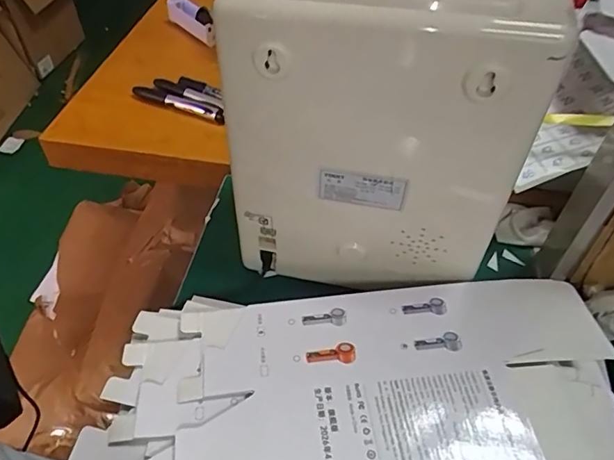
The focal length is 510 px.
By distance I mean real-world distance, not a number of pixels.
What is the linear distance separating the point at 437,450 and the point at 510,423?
4.9 cm

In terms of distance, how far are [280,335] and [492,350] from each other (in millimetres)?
139

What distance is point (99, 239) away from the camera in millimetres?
1234

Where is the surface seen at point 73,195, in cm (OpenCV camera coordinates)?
(-82.7, -12.1, 175.1)

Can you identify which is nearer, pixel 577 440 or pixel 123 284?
pixel 577 440

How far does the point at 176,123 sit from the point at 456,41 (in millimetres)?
399

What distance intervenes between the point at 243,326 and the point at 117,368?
546 mm

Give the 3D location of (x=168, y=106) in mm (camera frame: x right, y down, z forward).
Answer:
(-164, -146, 595)

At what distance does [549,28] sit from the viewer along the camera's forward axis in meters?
0.25

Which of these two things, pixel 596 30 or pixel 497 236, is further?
pixel 497 236

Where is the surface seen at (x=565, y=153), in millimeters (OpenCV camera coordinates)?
(198, -59, 407)

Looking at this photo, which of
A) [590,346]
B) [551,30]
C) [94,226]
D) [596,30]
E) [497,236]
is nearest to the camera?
[551,30]

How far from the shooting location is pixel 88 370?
0.82m

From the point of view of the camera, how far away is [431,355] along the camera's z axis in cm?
33.7

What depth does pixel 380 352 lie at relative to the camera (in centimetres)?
33.8

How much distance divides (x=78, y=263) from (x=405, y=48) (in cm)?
112.1

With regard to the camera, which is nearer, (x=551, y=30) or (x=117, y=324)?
(x=551, y=30)

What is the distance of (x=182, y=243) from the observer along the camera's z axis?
3.356 feet

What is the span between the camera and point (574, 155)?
0.41 meters

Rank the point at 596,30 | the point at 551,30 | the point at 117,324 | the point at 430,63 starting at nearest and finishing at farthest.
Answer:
the point at 551,30, the point at 430,63, the point at 596,30, the point at 117,324

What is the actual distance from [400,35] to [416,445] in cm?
22.8

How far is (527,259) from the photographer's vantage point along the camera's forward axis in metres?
0.47

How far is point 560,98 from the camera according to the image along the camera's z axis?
1.479 feet
